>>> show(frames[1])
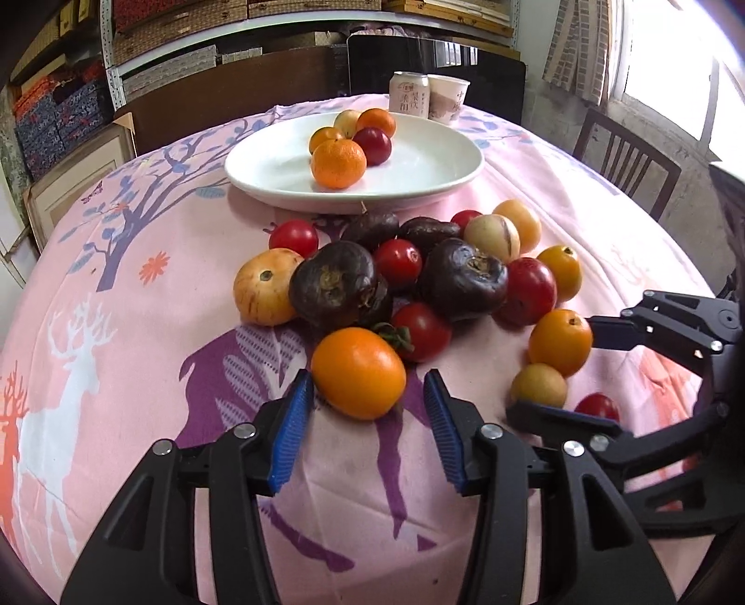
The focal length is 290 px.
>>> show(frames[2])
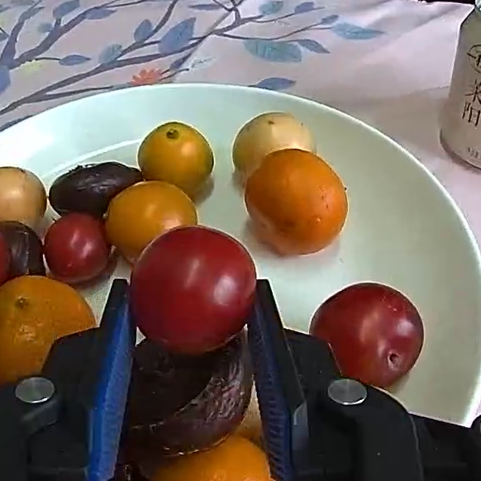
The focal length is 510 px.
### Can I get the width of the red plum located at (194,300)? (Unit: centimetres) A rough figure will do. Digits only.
3

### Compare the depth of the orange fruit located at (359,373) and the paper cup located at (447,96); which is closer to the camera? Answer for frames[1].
orange fruit

